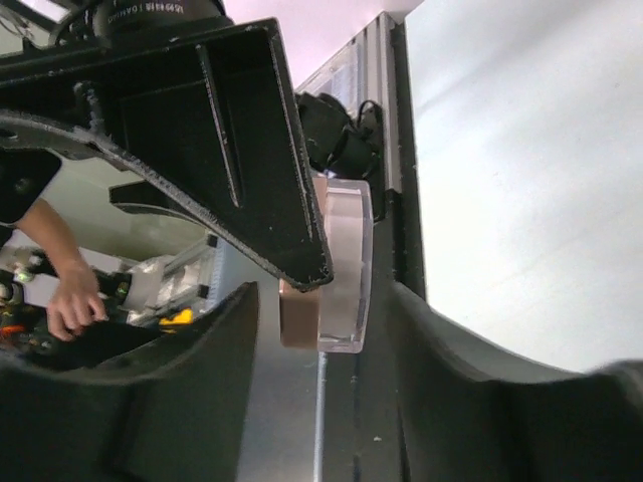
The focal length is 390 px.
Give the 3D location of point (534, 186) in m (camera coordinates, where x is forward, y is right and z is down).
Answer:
(0.378, 0.202, -0.055)

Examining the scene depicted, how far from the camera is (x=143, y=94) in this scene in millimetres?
120

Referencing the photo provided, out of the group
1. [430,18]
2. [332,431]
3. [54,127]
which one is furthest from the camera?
[430,18]

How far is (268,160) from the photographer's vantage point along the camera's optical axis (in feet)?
0.38

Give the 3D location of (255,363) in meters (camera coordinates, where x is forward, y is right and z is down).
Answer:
(0.110, -0.020, 0.034)

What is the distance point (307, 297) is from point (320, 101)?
397mm

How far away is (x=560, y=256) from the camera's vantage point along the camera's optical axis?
340 millimetres

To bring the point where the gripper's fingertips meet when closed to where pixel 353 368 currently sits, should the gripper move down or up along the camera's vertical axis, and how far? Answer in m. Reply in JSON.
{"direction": "down", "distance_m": 0.134}

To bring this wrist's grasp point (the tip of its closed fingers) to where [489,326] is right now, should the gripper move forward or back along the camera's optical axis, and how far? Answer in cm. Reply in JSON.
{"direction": "forward", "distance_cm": 21.9}

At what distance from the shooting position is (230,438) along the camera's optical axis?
8.4 cm

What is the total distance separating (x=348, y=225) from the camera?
0.477ft

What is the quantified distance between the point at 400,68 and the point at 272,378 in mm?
514

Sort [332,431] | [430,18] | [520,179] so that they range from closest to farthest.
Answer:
1. [520,179]
2. [332,431]
3. [430,18]

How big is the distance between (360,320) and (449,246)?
31.2 cm

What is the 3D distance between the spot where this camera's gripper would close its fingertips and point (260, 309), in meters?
0.04

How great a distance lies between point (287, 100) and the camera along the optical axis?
11.6 centimetres

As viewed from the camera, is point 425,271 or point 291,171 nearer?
point 291,171

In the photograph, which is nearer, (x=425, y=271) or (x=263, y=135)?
(x=263, y=135)

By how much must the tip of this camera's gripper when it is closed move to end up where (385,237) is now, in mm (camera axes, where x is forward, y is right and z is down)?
(357, 77, -24)

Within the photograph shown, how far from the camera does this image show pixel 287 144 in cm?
11.6

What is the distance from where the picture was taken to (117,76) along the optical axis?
11.5 cm

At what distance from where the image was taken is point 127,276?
3.434ft

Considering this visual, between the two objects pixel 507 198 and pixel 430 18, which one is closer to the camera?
pixel 507 198

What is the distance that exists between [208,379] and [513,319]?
34.4 centimetres

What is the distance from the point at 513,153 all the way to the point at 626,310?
18.8 cm

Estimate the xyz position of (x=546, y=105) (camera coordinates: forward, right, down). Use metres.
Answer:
(0.396, 0.224, -0.140)

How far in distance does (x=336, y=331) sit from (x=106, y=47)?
11.9 cm
